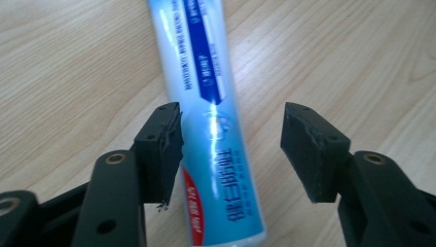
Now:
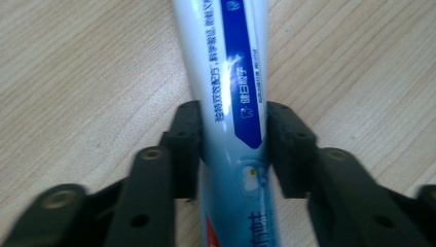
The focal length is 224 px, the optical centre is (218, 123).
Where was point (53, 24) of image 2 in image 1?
[75, 38]
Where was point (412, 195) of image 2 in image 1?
hidden
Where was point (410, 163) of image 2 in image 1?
[366, 139]
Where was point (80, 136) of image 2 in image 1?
[83, 117]
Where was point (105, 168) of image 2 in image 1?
[100, 143]
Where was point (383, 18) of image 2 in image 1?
[322, 31]
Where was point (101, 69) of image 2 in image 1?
[106, 68]
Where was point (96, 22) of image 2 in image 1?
[106, 36]
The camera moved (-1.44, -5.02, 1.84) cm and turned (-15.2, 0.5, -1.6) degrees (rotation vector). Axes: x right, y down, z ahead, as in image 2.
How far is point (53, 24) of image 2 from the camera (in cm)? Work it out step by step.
Same point in image 1: (75, 38)
Lens distortion: small
Without the rotation = (75, 38) rotated by (15.2, -0.5, 1.6) degrees = (53, -46)
Disparity in y = -46 - 24 = -70 px
Pixels from centre = -46 - 123 = -169 px
Depth = (focal length * move down - pixels from centre * move ahead) / disparity = (224 * (-5.02) - (-169) * 1.84) / (-70) = (-1124.48 - (-310.96)) / (-70) = -813.52 / (-70) = 11.6 cm
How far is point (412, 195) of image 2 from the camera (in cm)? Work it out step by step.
Same point in image 1: hidden, so can't triangulate
Depth ~ 13.1 cm
